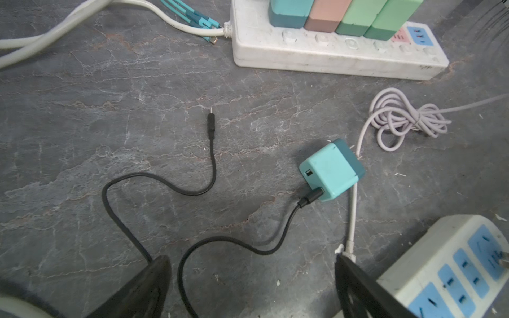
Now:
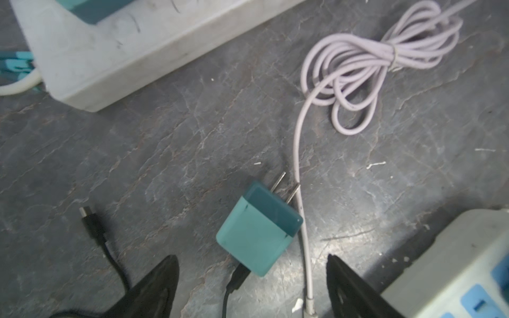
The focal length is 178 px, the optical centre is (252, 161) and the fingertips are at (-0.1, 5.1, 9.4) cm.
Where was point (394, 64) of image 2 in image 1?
[416, 124]
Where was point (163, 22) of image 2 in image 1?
[309, 43]
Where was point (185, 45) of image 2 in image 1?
[311, 59]
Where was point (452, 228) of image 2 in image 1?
[439, 222]
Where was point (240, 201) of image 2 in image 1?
[329, 144]
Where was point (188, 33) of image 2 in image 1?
[319, 54]
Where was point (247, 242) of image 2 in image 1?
[330, 169]
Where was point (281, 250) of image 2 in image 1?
[350, 183]
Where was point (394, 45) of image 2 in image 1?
[420, 113]
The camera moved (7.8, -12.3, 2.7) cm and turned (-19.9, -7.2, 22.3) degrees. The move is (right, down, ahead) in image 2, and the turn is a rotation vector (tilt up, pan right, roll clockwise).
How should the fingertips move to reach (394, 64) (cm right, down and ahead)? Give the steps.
Match in image 1: (416, 124)
Lens distortion: small
Corrected for the turn = (416, 124) rotated by (19.9, 7.2, -22.3) degrees = (461, -57)
Disparity in y = -57 − 64 = -121 px
Pixels from centre = -57 − 161 = -218 px
Depth = (focal length × move down − pixels from centre × move ahead) ÷ disparity = (178 × (-12.3) − (-218) × 2.7) ÷ (-121) = (-2189.4 − (-588.6)) ÷ (-121) = -1600.8 ÷ (-121) = 13.2 cm
Right of the camera ≈ 10.6 cm
Down from the camera ≈ -6.7 cm
From the fingertips = (right, down, depth) − fingertips = (10.6, -6.7, 13.2) − (-0.1, 5.1, 9.4) = (10.7, -11.8, 3.8) cm
Between the fingers? no
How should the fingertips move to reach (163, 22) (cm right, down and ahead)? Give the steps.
Match in image 1: (309, 43)
Lens distortion: small, but non-square pixels can throw off triangulation
Depth ≈ 11.3 cm
Right of the camera ≈ -5.7 cm
Down from the camera ≈ -8.3 cm
From the fingertips = (right, down, depth) − fingertips = (-5.7, -8.3, 11.3) − (-0.1, 5.1, 9.4) = (-5.6, -13.4, 1.9) cm
Between the fingers? no
